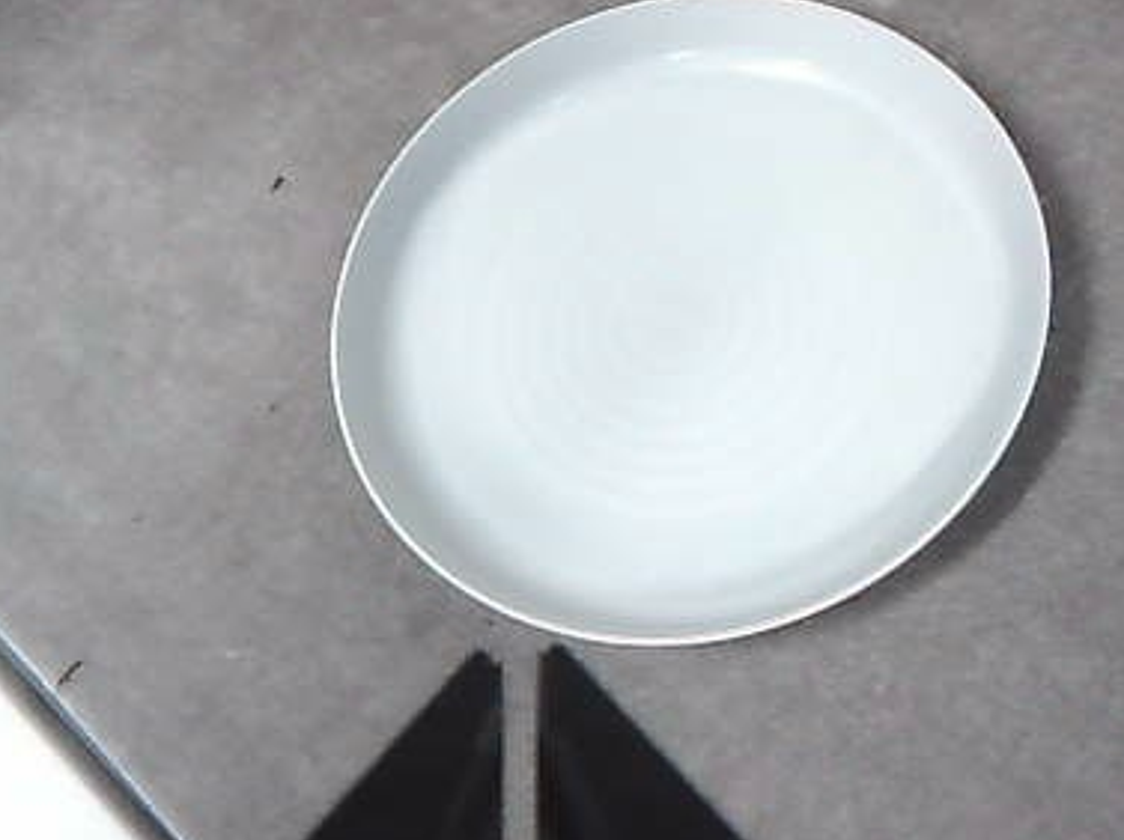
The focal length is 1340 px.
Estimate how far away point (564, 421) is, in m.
0.355
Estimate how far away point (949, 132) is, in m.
0.346
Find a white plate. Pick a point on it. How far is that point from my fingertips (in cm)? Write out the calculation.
Where the fingertips would meet: pixel (523, 693), depth ≈ 12.3 cm
White plate: pixel (699, 284), depth ≈ 36.0 cm
Ahead = object depth − fingertip depth = 36.0 − 12.3 = 23.7 cm
Right of the fingertips ≈ 4.9 cm
Down from the fingertips ≈ -5.3 cm
Distance = √(ahead² + right² + down²) = √(23.7² + 4.9² + (-5.3)²) = 24.8 cm
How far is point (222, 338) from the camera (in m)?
0.404
